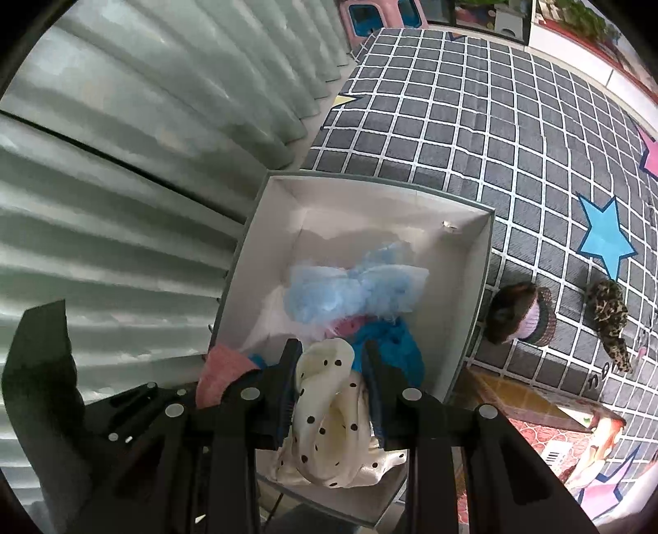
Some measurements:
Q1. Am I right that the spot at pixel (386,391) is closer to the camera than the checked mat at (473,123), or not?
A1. yes

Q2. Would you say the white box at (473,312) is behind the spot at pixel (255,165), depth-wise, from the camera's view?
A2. no

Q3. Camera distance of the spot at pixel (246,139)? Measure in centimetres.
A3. 74.1 cm

